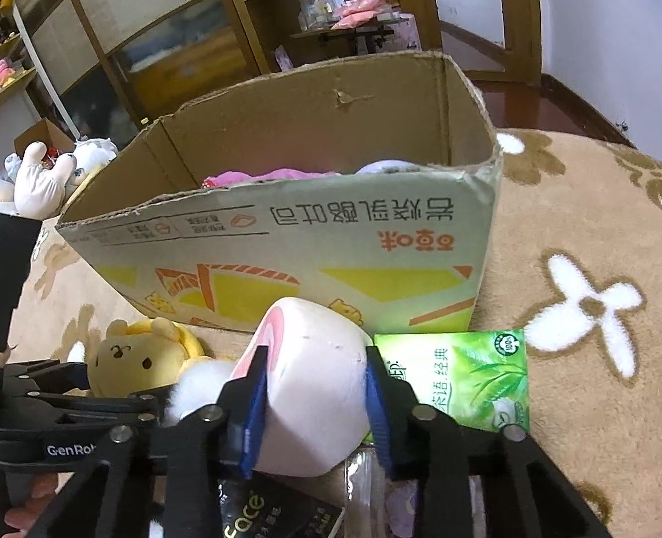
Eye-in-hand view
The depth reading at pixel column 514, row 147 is 23.6 centimeters.
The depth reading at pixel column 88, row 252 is 14.9 centimeters.
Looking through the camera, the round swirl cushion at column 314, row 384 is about 9.5 centimeters away.
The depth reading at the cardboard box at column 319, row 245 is 10.5 centimeters.
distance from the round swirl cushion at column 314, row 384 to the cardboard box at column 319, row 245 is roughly 4.7 centimeters
